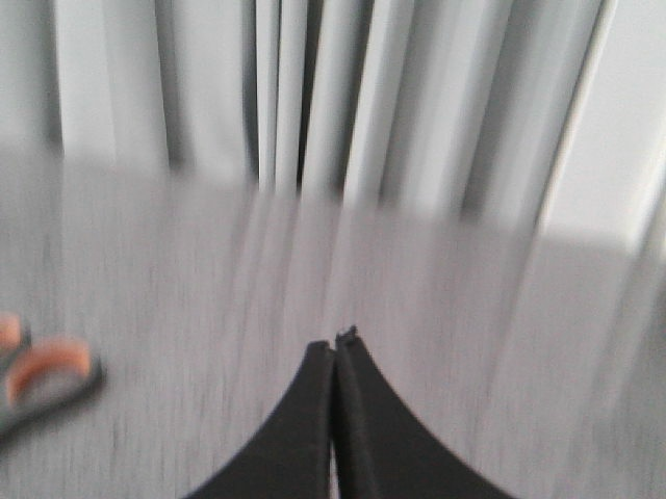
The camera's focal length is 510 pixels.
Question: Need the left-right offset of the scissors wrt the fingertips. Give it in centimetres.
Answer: 15.5 cm to the left.

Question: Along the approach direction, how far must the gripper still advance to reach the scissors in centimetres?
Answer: 12.4 cm.

